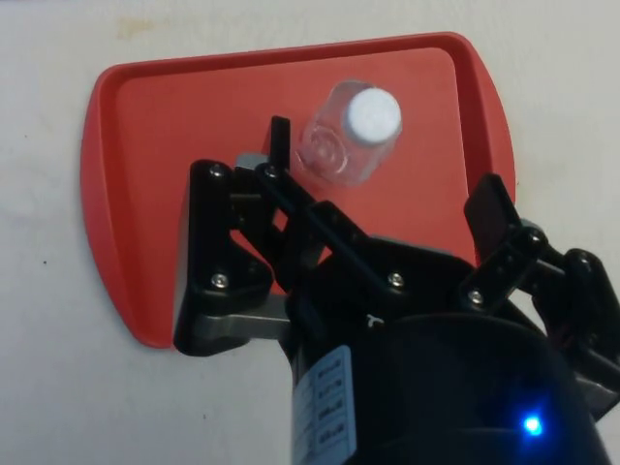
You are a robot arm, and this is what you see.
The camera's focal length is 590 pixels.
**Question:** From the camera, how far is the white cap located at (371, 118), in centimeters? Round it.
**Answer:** Somewhere near 33 centimeters.

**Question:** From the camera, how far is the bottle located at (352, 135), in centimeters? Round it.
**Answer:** Somewhere near 34 centimeters.

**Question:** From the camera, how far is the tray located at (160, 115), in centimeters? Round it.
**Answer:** Somewhere near 54 centimeters.

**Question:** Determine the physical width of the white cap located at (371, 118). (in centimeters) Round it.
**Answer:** Roughly 3 centimeters.

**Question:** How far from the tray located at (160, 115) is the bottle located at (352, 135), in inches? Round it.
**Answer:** Estimated: 11 inches.

